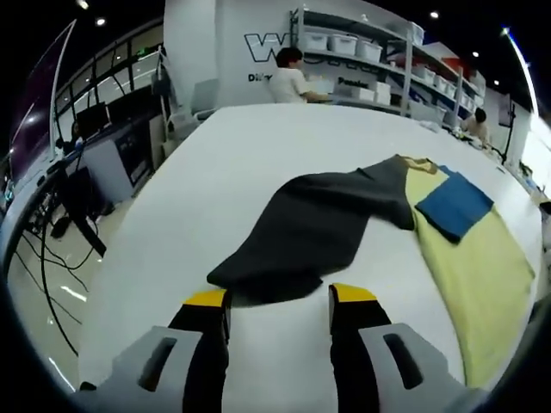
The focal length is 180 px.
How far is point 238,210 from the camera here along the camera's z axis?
0.213 meters

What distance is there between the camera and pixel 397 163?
0.307 meters

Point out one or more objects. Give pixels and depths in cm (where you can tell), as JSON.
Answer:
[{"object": "person", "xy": [288, 77]}, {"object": "dark grey sleeve", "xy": [318, 224], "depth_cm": 18.9}, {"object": "white table", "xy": [224, 171], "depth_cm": 28.6}]

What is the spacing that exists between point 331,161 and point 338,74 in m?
2.642

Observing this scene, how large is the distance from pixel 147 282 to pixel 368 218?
24.7cm

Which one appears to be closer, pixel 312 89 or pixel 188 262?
pixel 188 262

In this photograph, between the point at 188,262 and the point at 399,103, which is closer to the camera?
the point at 188,262

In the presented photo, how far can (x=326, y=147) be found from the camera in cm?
35.9

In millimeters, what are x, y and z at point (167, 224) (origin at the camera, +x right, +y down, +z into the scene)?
(-139, 21, 194)

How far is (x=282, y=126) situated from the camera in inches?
18.76

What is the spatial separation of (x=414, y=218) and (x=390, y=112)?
2789mm

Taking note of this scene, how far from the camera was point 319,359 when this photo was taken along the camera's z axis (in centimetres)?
9.2

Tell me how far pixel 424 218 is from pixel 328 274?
0.159 meters

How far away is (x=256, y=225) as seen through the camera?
187 millimetres

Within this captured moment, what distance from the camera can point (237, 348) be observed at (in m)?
0.098

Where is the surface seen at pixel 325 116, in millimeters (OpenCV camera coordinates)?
(170, -334, 604)

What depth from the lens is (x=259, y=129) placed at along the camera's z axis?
464 mm

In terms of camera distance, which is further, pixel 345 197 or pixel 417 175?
pixel 417 175
